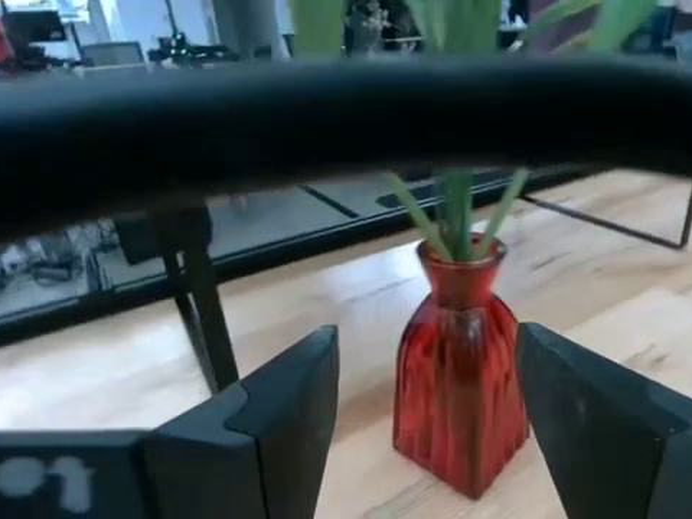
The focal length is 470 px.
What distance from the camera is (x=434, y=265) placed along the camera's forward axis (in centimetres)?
18.3

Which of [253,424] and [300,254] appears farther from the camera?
[300,254]

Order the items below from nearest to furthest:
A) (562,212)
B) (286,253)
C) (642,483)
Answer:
(642,483) < (286,253) < (562,212)

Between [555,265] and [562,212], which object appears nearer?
[555,265]

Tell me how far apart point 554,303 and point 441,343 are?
0.191m

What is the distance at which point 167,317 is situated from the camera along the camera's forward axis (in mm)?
387

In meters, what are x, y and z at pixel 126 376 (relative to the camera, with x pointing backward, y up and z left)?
(-0.321, -0.078, 0.145)

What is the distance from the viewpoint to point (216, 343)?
0.221 meters

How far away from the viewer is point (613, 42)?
0.178 meters

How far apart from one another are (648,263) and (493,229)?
27.6 centimetres

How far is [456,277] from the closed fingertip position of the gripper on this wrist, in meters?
0.079

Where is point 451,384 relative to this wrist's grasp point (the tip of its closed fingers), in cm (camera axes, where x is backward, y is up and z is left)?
(-8.5, -3.3, -2.4)

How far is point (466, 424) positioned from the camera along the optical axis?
196 mm

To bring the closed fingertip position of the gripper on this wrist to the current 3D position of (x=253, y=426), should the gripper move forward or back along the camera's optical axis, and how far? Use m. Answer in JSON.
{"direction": "back", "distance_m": 0.045}

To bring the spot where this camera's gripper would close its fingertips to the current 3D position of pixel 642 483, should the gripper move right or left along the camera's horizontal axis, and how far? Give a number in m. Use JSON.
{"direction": "right", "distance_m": 0.019}

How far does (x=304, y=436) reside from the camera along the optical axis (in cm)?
7.7

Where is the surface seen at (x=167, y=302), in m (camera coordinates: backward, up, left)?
(-0.412, -0.036, 0.150)

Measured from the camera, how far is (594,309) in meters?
0.327

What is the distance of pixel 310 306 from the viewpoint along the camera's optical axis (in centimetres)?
37.8

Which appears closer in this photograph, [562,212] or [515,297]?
[515,297]

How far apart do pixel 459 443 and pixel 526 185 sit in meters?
0.439

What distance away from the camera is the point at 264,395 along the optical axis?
72mm

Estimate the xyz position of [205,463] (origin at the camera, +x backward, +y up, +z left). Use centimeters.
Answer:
(-4.5, -1.9, 1.3)

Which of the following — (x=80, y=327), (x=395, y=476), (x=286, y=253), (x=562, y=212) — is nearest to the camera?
(x=395, y=476)

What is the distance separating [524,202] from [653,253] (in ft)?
0.568

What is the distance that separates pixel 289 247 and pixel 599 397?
0.403 metres

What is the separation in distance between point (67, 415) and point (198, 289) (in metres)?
0.156
